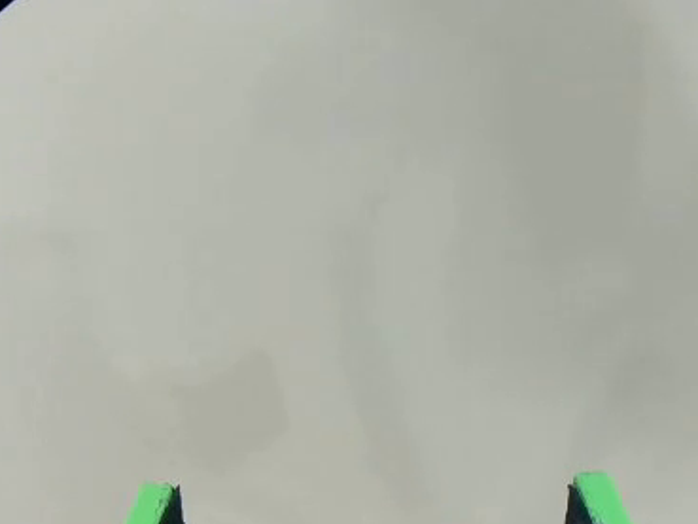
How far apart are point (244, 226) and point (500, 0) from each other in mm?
235

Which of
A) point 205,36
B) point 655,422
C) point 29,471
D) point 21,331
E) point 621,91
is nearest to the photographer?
point 29,471

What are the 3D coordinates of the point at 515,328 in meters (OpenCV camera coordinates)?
(0.089, 0.035, 0.358)

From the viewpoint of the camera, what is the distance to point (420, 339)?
0.348 metres

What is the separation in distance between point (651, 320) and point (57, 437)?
0.329 meters

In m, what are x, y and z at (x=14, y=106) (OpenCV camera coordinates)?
(-0.191, -0.091, 0.356)

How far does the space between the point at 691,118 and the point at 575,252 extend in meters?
0.153

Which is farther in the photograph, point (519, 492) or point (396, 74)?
point (396, 74)

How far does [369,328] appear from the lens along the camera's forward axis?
1.135 ft

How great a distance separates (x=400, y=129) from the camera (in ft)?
1.268

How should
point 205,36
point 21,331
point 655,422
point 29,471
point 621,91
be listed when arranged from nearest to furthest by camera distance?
point 29,471 → point 21,331 → point 655,422 → point 205,36 → point 621,91

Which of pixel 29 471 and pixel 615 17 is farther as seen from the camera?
pixel 615 17

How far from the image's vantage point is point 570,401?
0.350 m

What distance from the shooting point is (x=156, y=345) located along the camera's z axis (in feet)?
1.071

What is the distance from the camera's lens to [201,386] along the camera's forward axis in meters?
0.323

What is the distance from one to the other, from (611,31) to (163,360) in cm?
36.7

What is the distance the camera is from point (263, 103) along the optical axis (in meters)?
0.379

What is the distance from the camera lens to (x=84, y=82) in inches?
14.45

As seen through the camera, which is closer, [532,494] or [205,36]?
[532,494]

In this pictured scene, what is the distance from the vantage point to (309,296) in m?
0.347

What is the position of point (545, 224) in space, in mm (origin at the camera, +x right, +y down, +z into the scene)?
(112, -22, 382)

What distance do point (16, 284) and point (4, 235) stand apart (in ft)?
0.094

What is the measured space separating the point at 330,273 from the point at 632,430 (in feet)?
0.616
